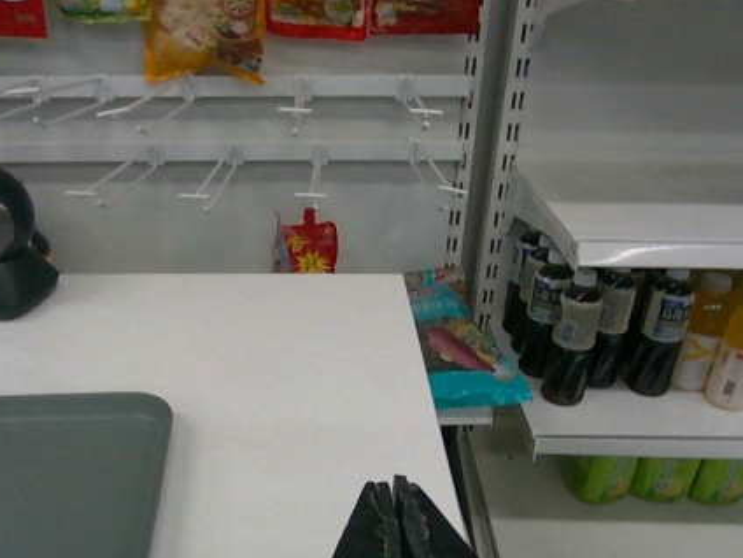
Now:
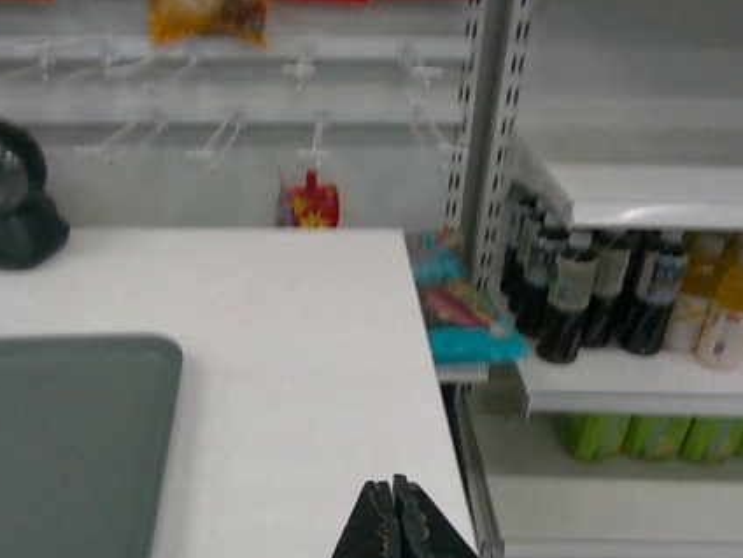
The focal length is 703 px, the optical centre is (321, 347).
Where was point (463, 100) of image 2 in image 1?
[462, 137]
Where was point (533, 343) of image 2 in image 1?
[538, 383]
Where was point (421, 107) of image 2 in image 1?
[420, 145]
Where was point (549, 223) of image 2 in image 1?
[552, 262]
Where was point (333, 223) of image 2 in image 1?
[331, 263]
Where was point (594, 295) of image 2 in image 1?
[600, 335]
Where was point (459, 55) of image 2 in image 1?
[459, 92]
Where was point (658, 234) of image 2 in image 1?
[663, 272]
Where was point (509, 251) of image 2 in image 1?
[511, 289]
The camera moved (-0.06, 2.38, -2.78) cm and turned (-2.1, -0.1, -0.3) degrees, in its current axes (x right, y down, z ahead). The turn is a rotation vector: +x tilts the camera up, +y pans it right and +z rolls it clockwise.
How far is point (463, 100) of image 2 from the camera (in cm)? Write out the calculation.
Match in image 1: (462, 137)
Lens distortion: small
Corrected for the turn = (462, 137) rotated by (2.1, 0.1, 0.3) degrees = (466, 109)
Parallax in y = 109 - 100 = 9 px, too small to triangulate
Estimated depth ~ 112.5 cm
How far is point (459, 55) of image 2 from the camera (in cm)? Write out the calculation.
Match in image 1: (459, 92)
Lens distortion: small
Corrected for the turn = (459, 92) rotated by (2.1, 0.1, 0.3) degrees = (464, 63)
Parallax in y = 63 - 55 = 8 px, too small to triangulate
Estimated depth ~ 107.8 cm
